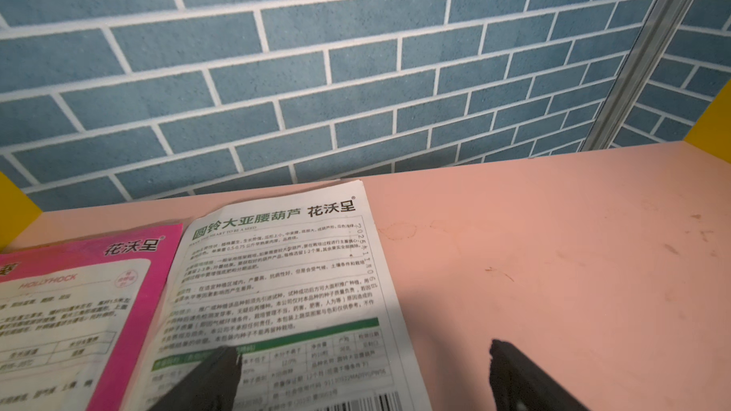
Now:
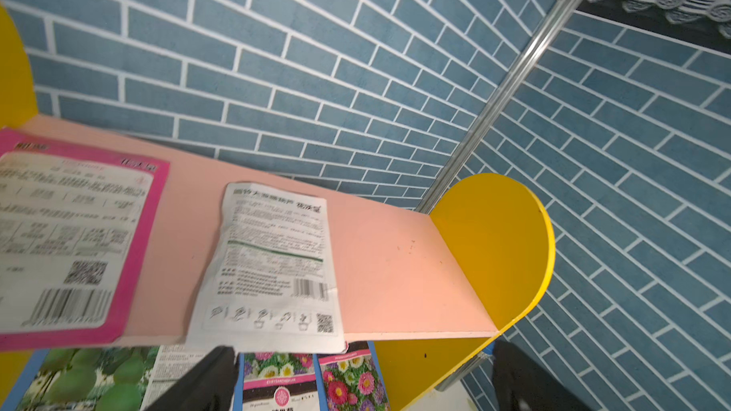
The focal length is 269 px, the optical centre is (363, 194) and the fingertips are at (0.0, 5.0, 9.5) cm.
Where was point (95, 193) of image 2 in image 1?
[44, 335]
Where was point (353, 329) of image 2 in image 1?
out of view
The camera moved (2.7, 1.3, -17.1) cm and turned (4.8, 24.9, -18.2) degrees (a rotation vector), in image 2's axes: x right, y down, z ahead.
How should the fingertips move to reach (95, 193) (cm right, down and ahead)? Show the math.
Same point in image 1: (44, 335)
Lens distortion: small
Corrected for the turn = (44, 335) rotated by (-4.8, -24.9, 18.2) degrees = (-853, 293)
Parallax in x = -853 − 95 = -948 px
Pixels from centre = -853 − 363 = -1216 px
Depth = (focal length × move right − pixels from centre × move ahead) / parallax = (269 × 2.7 − (-1216) × (-17.1)) / (-948) = (726.3 − 20793.6) / (-948) = -20067.3 / (-948) = 21.2 cm
Right of the camera = (x − centre x) × depth / focal length = (95 − 363) × 21.2 / 269 = -21.1 cm
Down from the camera = (y − centre y) × depth / focal length = (193 − 194) × 21.2 / 269 = -0.1 cm
Offset = (right, down, depth) − fingertips = (-21.1, -0.1, 21.2) − (0.0, 5.0, 9.5) = (-21.1, -5.1, 11.7) cm
Is that point where the fingertips would close? no
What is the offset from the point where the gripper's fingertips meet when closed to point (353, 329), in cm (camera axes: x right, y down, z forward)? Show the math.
Same point in image 1: out of view, so can't triangulate
Depth by eye ≈ 24.1 cm
Right of the camera ≈ -0.9 cm
Down from the camera ≈ 11.2 cm
Offset = (right, down, depth) − fingertips = (-0.9, 11.2, 24.1) − (0.0, 5.0, 9.5) = (-0.9, 6.2, 14.6) cm
Is that point where the fingertips would close? no
